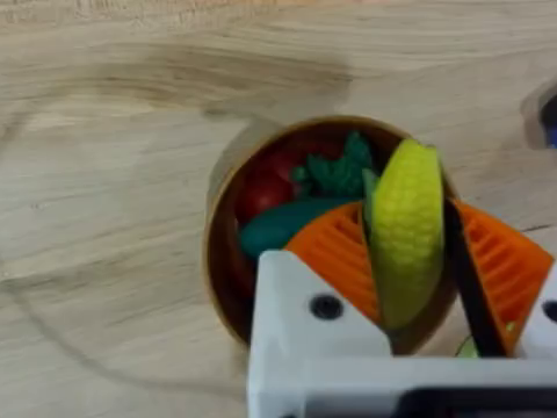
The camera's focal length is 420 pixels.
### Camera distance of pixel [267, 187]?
22.1 cm

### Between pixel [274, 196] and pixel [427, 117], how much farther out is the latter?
9.8 cm

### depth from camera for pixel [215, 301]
20.7 cm

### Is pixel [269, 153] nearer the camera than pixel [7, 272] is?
yes

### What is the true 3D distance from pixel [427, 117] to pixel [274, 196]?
16.4 cm

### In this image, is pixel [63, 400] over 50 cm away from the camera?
no

